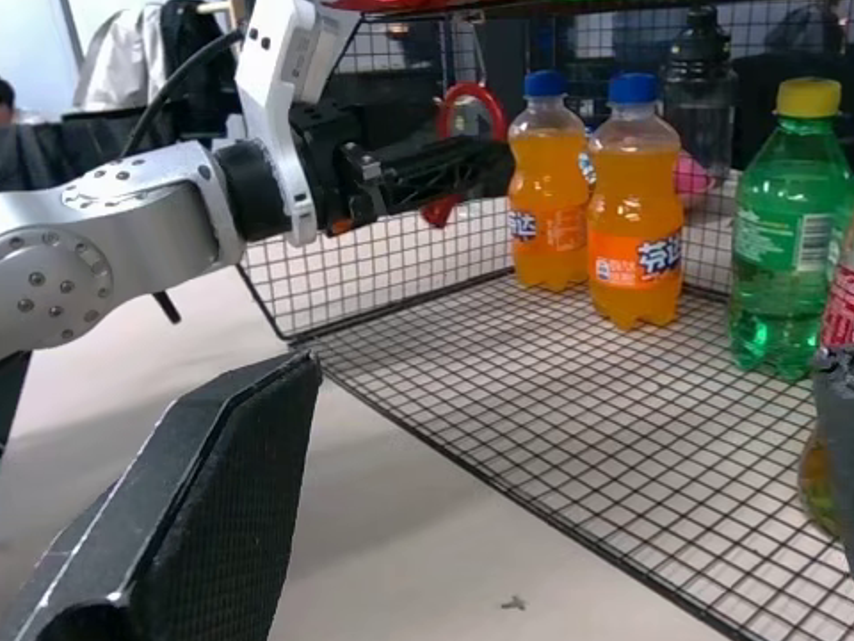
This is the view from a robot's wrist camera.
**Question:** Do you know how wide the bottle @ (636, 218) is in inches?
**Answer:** 2.2 inches

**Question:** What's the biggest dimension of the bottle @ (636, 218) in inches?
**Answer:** 6.1 inches

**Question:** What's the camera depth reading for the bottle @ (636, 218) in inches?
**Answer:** 17.3 inches

